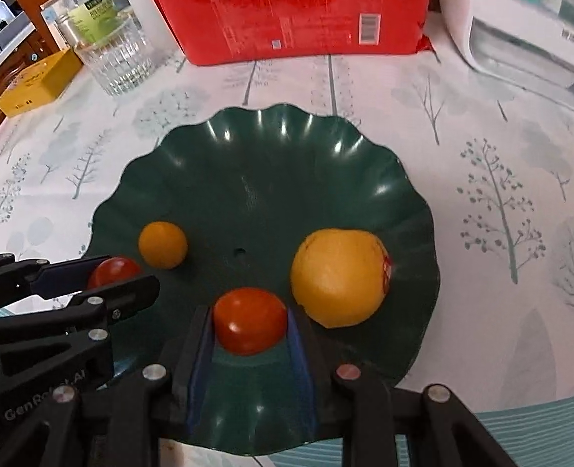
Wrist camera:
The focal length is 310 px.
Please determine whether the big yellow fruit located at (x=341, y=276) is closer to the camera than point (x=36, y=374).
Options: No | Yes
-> No
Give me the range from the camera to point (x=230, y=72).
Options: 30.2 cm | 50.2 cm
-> 30.2 cm
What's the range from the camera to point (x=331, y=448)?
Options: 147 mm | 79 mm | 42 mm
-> 147 mm
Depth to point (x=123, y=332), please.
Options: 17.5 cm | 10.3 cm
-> 17.5 cm
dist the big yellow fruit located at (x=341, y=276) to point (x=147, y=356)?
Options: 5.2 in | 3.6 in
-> 5.2 in
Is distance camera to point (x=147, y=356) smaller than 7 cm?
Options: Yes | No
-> No
